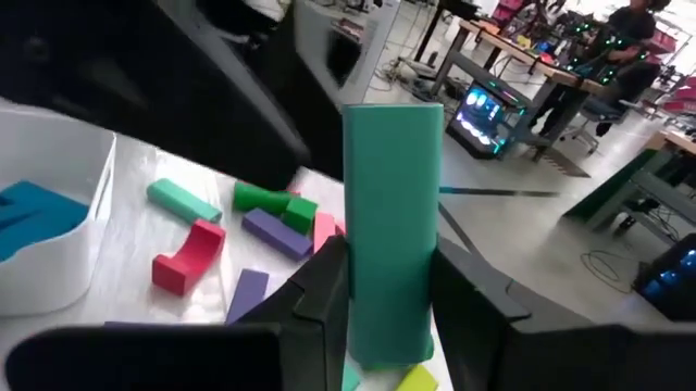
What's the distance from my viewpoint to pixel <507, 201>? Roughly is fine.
Approx. 2.58 metres.
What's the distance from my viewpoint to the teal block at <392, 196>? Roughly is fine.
Approx. 0.09 metres.
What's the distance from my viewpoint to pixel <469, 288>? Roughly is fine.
Approx. 0.07 metres.
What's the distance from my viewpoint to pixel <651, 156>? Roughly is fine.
Approx. 2.41 metres.
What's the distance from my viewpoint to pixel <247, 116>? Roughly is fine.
Approx. 0.08 metres.
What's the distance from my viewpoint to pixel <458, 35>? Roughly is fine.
Approx. 3.62 metres.
